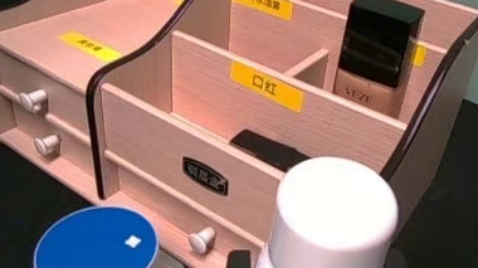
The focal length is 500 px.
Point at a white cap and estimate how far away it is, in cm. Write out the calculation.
Position in the image: (339, 210)
Edge pixels: (276, 219), (390, 238)
Size in pixels = √((390 - 276)² + (238 - 219)²) = 116 px
Real size ≈ 3.0 cm
Distance from the camera = focal length × real size / size in pixels = 500 × 3.0 / 116 = 12.9 cm
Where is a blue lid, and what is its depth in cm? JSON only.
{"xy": [98, 249], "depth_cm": 22.3}
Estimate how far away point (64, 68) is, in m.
0.298
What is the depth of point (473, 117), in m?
0.467
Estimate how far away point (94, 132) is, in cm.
28.7
